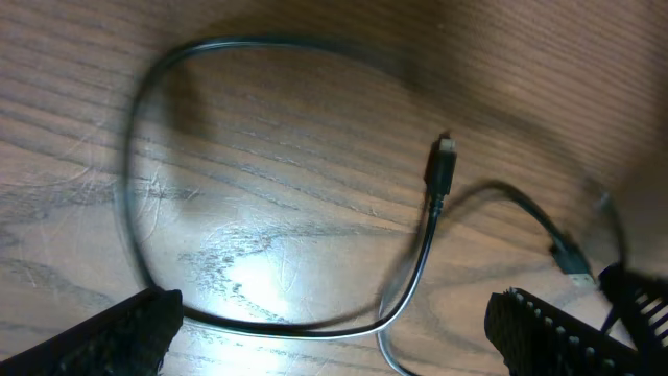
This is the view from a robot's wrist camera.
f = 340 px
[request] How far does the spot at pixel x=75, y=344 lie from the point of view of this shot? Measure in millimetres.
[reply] 61 millimetres
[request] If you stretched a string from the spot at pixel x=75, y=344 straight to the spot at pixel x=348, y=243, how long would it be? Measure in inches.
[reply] 4.8 inches
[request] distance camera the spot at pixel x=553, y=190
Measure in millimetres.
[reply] 192 millimetres
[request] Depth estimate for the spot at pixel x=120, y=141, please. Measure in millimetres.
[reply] 133 millimetres
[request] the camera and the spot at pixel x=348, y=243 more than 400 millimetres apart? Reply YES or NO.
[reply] NO
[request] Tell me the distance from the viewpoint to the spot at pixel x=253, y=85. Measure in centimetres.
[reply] 13.9 centimetres
